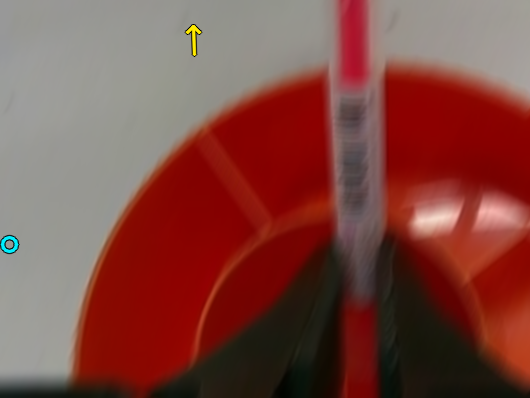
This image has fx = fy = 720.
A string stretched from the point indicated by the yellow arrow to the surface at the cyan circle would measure 12 centimetres.
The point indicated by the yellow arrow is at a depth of 32 centimetres.
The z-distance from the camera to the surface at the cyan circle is 32 centimetres.
